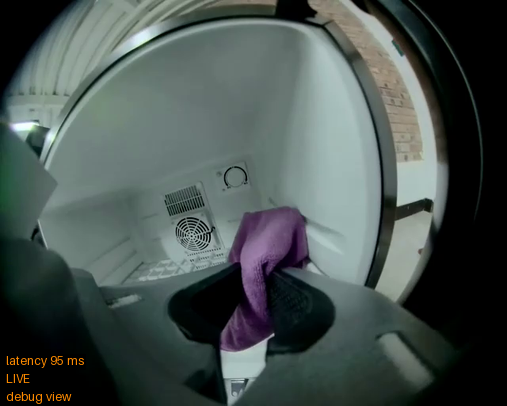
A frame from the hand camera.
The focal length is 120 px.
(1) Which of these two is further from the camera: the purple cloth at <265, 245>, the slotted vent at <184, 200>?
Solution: The slotted vent
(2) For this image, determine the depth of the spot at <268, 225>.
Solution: 10.1 centimetres
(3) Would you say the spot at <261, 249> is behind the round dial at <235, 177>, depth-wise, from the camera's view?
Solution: No
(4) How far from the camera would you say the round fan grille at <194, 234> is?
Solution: 23.0 centimetres
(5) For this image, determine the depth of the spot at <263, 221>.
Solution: 10.6 centimetres
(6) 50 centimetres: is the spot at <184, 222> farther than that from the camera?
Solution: No
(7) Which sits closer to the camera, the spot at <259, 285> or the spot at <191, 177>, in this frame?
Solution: The spot at <259, 285>
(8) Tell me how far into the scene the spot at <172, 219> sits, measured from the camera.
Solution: 22.1 centimetres
